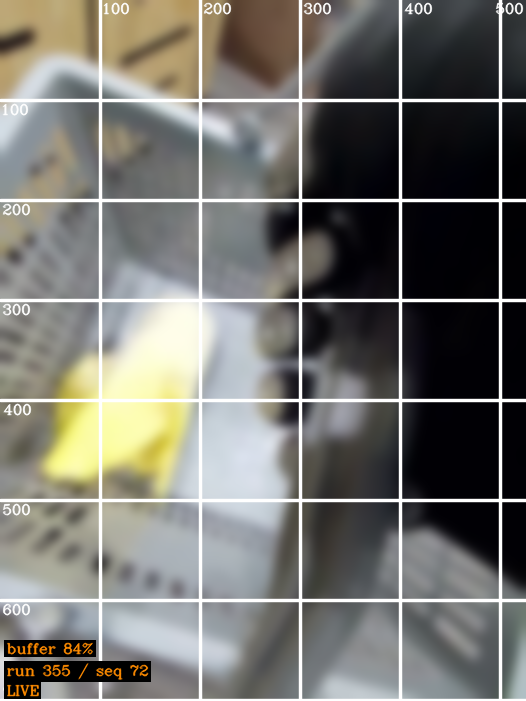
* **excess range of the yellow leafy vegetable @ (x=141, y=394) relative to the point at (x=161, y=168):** 66 mm
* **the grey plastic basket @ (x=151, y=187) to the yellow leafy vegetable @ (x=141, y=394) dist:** 178 mm
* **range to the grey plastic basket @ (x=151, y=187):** 261 mm
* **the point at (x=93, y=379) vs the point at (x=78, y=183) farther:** the point at (x=93, y=379)
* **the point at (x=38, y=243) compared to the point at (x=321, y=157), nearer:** the point at (x=321, y=157)
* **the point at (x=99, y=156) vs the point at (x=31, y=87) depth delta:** 51 mm
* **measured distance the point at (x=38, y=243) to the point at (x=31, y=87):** 91 mm
